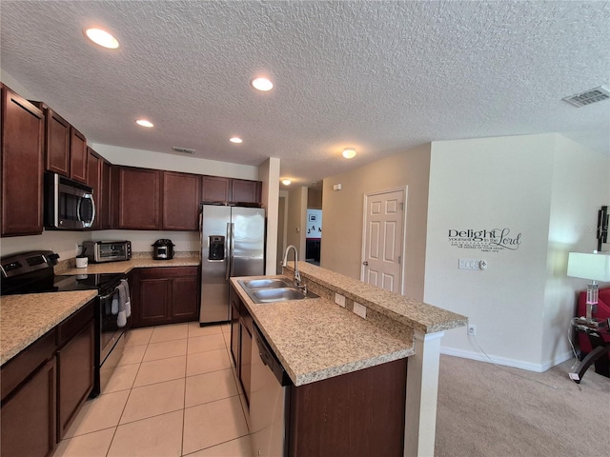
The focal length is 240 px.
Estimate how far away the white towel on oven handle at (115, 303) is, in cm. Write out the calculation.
Edge pixels: (114, 293), (114, 314)
Actual size ≈ 20.3 cm
Apparent size = 314 - 293 = 21 px
Distance from the camera = focal length * actual size / apparent size = 240 * 20.3 / 21 = 232.0 cm
